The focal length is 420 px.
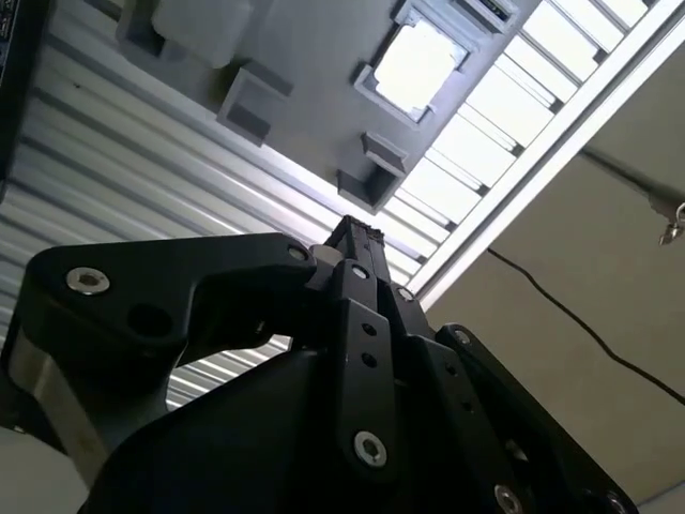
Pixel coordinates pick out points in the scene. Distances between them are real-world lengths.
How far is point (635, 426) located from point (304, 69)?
86.21 inches

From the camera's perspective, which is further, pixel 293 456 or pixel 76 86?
pixel 76 86

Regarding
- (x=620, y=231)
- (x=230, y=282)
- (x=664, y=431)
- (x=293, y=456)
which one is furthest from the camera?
(x=664, y=431)

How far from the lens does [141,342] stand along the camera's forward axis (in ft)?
0.21

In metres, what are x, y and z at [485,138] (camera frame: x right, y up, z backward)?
(0.110, 0.090, -0.322)

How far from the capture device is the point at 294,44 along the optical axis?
0.28 m

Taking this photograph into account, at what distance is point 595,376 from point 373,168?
1.70m

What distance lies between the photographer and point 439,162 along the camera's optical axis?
0.33 meters

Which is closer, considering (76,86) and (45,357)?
(45,357)

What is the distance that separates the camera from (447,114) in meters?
0.30

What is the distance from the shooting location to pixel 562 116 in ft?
1.03

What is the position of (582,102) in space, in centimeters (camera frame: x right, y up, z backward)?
(17.8, 11.3, -30.9)

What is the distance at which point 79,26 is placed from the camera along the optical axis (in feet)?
0.91

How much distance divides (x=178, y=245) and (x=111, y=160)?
0.28m

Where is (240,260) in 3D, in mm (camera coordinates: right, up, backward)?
(-23, -1, -94)

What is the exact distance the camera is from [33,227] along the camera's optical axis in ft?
1.16

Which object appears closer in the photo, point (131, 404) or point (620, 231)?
point (131, 404)

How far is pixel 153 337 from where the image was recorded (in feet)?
0.22

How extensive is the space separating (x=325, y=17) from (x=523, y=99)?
153 millimetres

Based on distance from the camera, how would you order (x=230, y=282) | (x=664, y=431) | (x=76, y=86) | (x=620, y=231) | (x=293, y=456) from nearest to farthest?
(x=293, y=456) → (x=230, y=282) → (x=76, y=86) → (x=620, y=231) → (x=664, y=431)

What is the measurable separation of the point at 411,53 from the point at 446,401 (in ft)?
0.81

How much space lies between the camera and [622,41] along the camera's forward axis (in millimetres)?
288

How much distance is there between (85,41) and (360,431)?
32.7 cm
